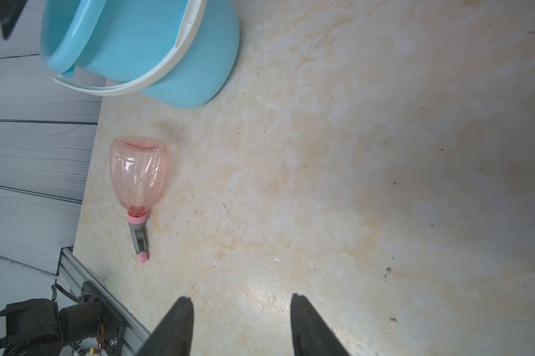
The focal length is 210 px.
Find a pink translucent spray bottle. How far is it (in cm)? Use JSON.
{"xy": [137, 154], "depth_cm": 30.6}
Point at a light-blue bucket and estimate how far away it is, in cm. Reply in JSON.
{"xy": [150, 32], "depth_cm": 20.3}
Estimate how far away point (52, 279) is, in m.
0.593
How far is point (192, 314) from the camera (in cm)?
9.4
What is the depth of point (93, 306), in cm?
40.7
